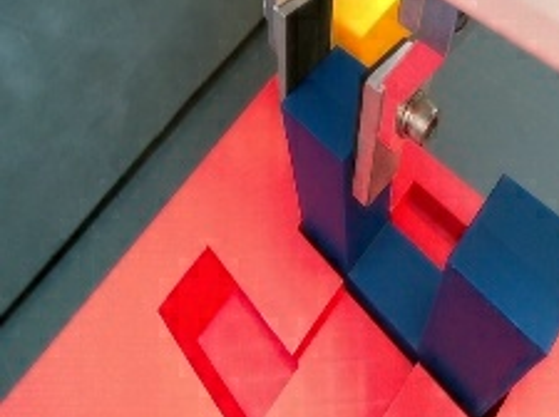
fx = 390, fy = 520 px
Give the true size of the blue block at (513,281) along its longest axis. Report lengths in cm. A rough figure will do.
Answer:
7 cm.
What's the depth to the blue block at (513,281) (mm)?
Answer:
108 mm.
